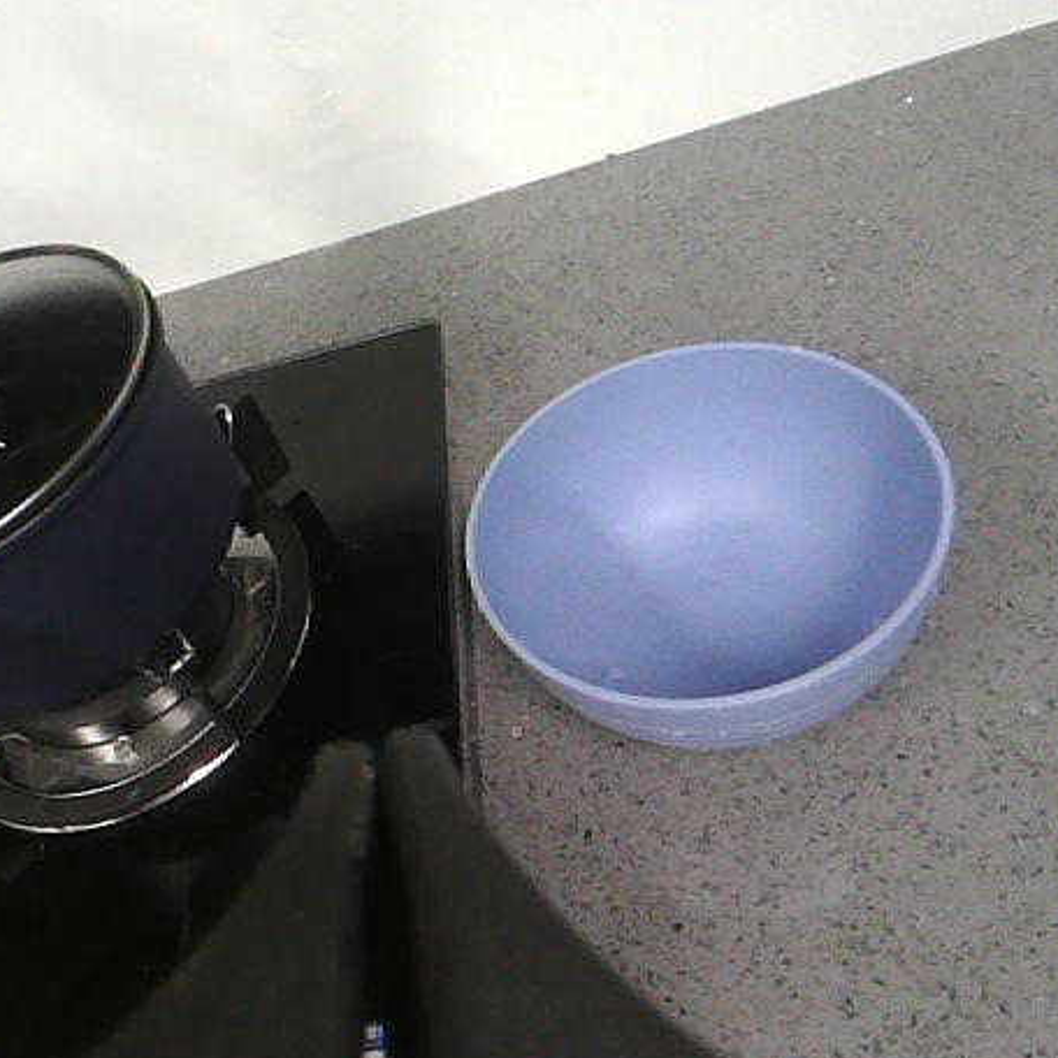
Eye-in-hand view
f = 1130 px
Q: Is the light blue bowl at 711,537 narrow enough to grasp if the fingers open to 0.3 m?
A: yes
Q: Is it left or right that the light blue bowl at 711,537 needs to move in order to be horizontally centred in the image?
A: left
